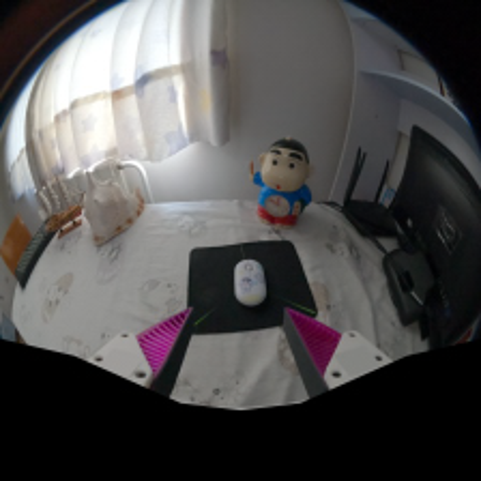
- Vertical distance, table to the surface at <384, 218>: 3.9 cm
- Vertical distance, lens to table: 33.7 cm
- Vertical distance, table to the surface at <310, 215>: 0.0 cm
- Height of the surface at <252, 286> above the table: 2.9 cm
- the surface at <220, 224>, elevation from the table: 0.0 cm
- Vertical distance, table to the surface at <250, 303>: 1.9 cm
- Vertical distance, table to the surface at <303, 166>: 17.9 cm
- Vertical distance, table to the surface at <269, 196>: 8.5 cm
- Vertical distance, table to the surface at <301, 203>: 8.0 cm
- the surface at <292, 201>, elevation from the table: 8.5 cm
